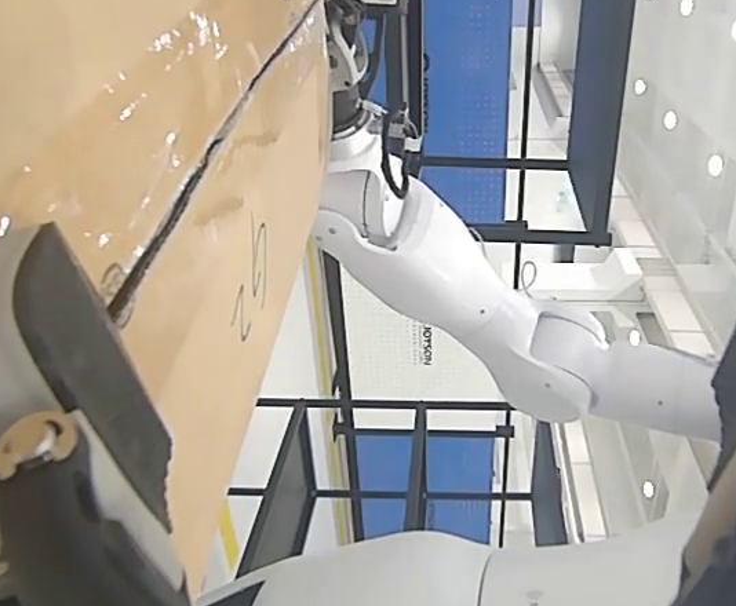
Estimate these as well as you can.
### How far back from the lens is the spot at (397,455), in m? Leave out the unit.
3.73

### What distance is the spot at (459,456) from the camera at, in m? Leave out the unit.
3.81

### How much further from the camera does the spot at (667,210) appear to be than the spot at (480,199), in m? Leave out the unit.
2.83

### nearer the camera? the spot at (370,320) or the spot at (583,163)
spot at (583,163)

